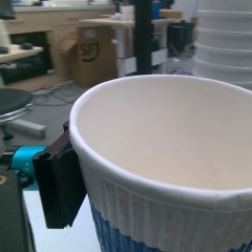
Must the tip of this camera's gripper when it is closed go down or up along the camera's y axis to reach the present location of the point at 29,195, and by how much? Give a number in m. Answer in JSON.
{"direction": "down", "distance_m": 0.108}

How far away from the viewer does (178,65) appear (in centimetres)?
336.3

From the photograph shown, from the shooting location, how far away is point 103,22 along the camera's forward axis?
2.154m

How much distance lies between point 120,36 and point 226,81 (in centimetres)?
212.7

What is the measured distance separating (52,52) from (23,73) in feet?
1.314

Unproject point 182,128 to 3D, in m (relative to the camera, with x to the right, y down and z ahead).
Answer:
(0.024, 0.001, 0.095)

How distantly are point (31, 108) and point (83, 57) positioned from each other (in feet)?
5.302

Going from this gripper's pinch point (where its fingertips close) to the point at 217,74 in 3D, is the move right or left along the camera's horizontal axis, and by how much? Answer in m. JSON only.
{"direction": "right", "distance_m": 0.062}

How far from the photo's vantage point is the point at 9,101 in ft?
3.593

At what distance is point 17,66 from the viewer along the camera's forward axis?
8.449 feet

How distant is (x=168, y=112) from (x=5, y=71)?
109.32 inches

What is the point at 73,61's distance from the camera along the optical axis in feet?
8.998

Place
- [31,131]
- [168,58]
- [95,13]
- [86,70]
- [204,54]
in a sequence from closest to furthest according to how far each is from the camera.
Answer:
[204,54] → [31,131] → [86,70] → [95,13] → [168,58]

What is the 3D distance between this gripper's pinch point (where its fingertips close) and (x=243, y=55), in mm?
134

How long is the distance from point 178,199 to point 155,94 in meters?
0.055

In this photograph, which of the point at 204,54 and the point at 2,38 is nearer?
the point at 204,54

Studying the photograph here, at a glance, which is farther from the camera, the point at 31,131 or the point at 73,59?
the point at 73,59

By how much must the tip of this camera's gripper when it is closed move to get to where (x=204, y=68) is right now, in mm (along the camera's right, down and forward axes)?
(51, -64, 104)

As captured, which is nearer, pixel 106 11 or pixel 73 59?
pixel 73 59

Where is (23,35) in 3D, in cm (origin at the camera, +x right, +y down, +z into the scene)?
(-103.6, -93.4, 249.2)

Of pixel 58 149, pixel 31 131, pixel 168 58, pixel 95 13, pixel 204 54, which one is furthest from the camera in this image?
pixel 168 58

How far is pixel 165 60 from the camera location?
2.818 m

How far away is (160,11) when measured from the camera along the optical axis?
2445 millimetres

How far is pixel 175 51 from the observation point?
13.252 feet

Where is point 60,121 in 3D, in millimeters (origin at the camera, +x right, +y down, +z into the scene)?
(-543, -40, 2017)

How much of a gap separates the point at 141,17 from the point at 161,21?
1.145 metres

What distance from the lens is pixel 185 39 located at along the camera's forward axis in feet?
14.119
